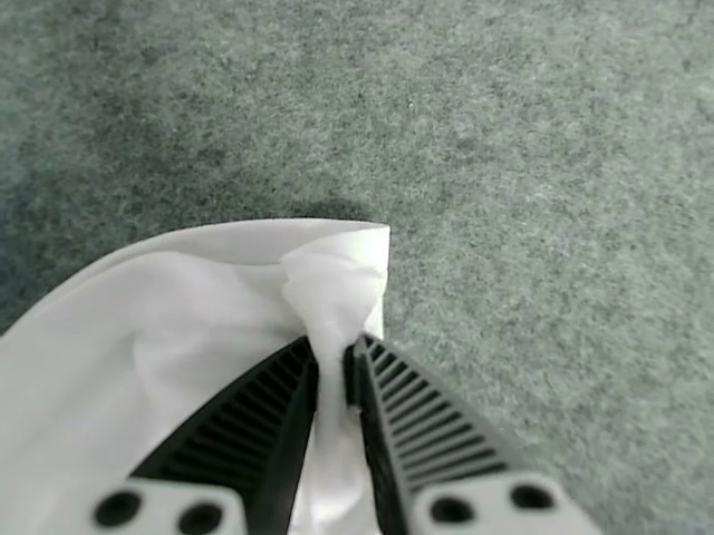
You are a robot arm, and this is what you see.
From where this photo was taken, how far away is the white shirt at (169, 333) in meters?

Roughly 0.140 meters

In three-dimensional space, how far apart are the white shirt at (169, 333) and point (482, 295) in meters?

Roughly 0.087 meters

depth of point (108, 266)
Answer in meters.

Roughly 0.133 meters

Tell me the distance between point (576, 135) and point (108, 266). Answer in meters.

Roughly 0.136 meters

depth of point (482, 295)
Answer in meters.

Roughly 0.137 meters

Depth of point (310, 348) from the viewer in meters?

Roughly 0.139 meters

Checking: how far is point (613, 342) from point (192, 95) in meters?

Roughly 0.132 meters

